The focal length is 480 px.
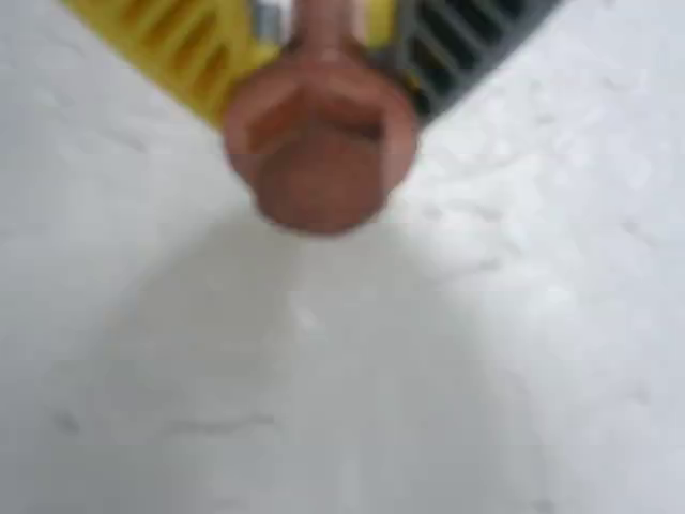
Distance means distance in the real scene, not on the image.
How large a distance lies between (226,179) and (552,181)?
95mm

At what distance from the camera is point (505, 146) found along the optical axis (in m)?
0.137

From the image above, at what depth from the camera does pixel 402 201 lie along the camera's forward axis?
14.4 cm

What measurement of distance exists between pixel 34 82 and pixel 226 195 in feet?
0.197

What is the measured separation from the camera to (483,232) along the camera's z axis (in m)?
0.146

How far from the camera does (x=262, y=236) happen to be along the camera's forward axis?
5.91 inches

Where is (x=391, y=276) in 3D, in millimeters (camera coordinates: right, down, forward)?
(16, 7, 153)

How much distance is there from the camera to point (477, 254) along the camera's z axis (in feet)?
0.489

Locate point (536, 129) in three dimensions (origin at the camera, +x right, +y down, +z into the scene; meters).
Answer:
(0.054, -0.035, 0.135)

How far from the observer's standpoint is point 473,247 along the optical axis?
14.8 centimetres

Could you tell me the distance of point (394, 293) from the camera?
15.5cm

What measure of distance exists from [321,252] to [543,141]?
7.2 centimetres

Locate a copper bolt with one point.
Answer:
(322,145)

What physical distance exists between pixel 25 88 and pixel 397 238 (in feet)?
0.376

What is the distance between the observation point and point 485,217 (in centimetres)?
14.5
